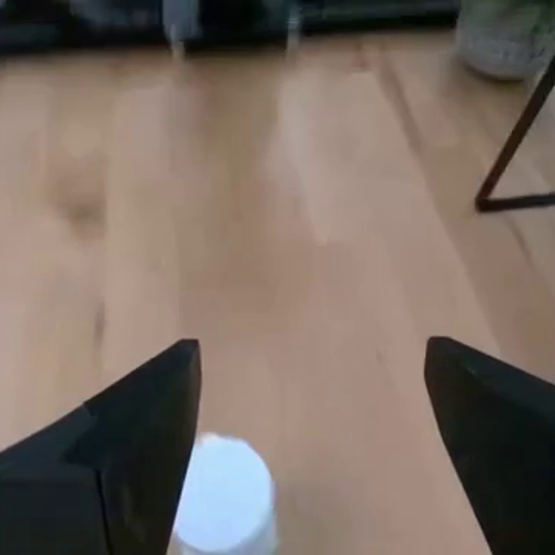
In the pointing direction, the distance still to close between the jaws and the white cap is 3.6 cm.
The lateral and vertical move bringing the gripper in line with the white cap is 2.8 cm left and 8.4 cm down.
